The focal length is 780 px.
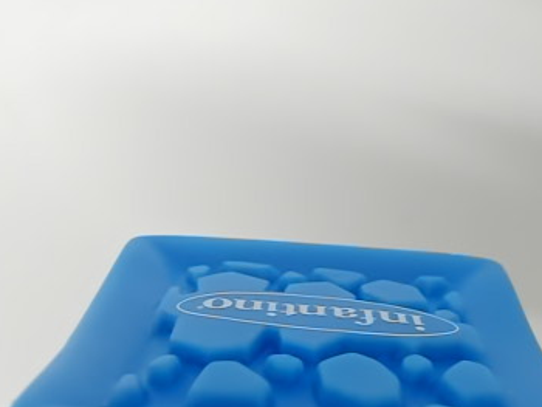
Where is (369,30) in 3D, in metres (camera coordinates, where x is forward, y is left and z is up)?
(0.222, -0.028, 0.049)

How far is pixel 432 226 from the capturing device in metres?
0.235

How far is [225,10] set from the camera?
223 millimetres

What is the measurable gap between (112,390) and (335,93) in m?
0.161

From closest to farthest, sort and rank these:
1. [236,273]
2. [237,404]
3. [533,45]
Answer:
[237,404] → [236,273] → [533,45]

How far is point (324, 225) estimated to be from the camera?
236mm

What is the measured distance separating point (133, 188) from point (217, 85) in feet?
0.131

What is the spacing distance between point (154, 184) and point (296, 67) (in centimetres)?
5.5

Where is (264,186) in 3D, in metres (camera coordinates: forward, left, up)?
(0.235, 0.002, 0.005)

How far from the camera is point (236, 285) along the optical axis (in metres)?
0.099

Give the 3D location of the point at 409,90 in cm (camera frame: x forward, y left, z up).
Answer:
(22.5, -4.0, 3.3)

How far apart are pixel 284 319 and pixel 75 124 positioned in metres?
0.160

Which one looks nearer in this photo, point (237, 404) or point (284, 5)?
point (237, 404)

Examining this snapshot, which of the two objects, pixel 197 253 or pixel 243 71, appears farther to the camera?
pixel 243 71

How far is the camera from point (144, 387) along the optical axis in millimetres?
79

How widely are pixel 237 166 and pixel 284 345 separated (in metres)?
0.152

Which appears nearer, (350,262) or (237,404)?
(237,404)

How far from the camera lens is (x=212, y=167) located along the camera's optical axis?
9.22 inches

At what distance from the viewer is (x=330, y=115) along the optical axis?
22.8 centimetres

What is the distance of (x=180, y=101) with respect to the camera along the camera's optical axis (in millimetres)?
230

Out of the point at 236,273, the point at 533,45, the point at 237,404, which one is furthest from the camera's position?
the point at 533,45

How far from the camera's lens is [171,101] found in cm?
23.0
